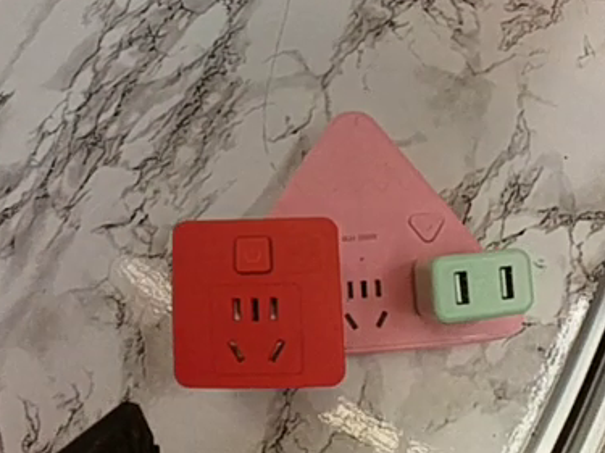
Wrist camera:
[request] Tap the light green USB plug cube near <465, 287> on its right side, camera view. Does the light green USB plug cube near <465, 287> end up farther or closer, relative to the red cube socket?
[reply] closer
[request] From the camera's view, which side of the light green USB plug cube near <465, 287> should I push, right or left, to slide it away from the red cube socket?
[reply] left
